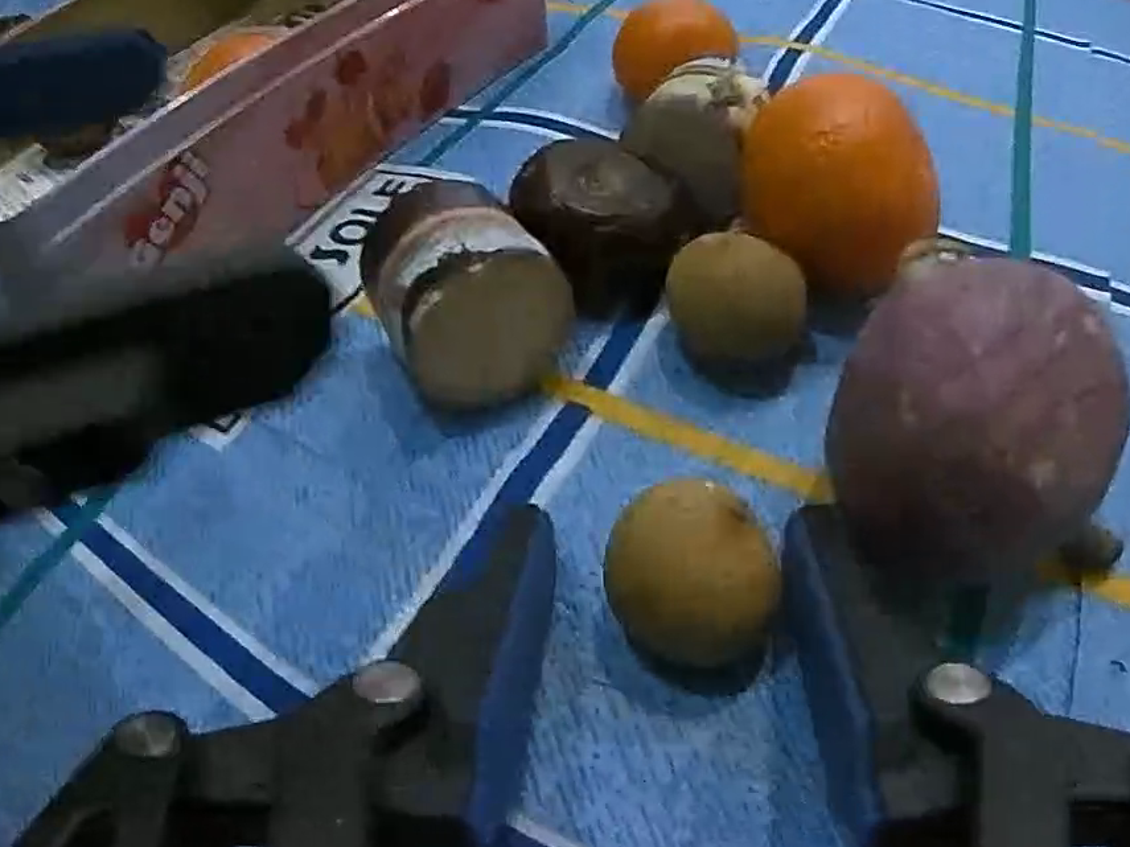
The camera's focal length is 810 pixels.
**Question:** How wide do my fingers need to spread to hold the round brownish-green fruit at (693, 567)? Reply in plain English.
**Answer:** About 0.9 inches.

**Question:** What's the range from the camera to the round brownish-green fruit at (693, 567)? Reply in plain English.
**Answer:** Approximately 4.2 inches.

